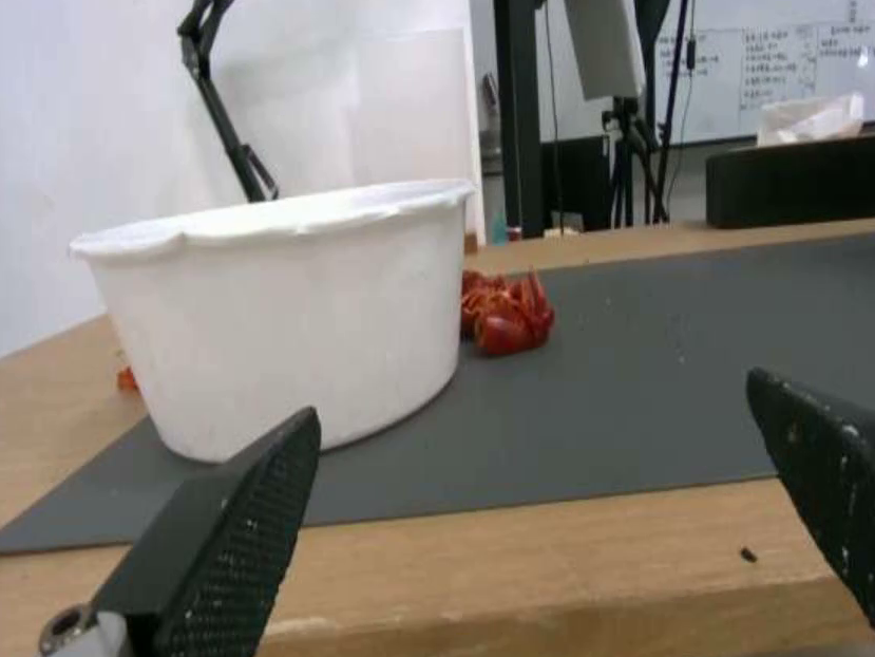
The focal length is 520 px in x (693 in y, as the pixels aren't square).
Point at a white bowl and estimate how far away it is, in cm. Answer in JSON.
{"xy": [287, 314], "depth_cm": 23.3}
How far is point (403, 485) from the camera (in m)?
0.234
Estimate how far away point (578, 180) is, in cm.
264.6
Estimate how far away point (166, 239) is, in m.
0.213
